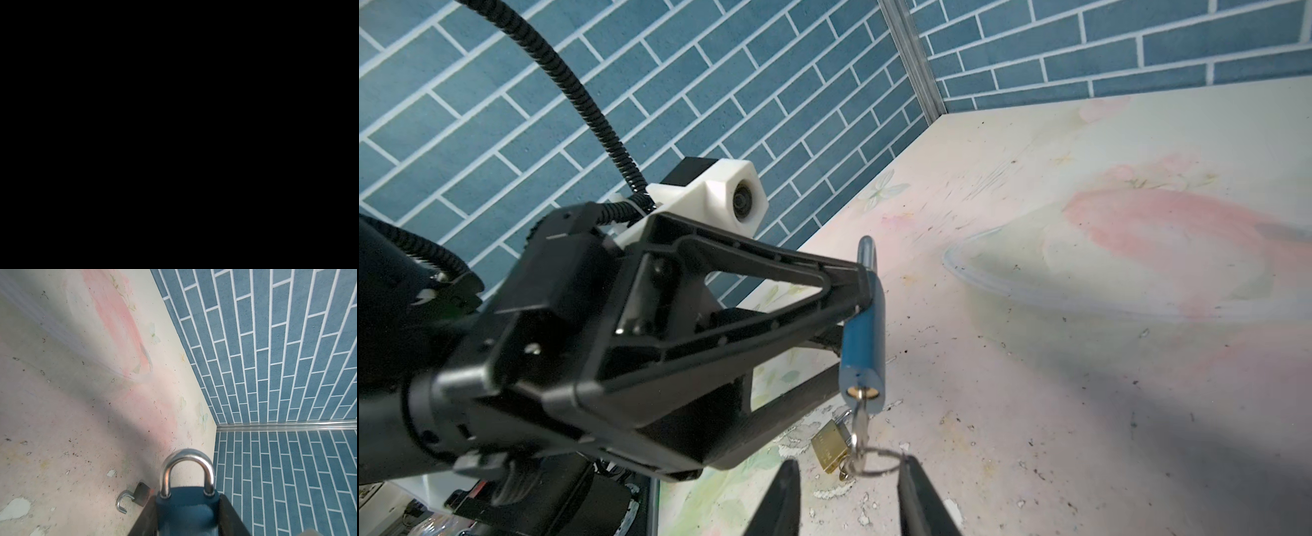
(1) Tell me the distance between the camera and the blue padlock seen at column 186, row 509. In cm, please.
Solution: 7.5 cm or so.
(2) Estimate, in the real 3D scene, the distance from the blue padlock seen at column 186, row 509 to the small grey padlock seen at column 142, row 494. In cm, please.
Solution: Looks like 22.5 cm.
(3) Which is the closer of the two, the spot at column 94, row 319 or the spot at column 210, row 360?
Solution: The closer one is the spot at column 94, row 319.
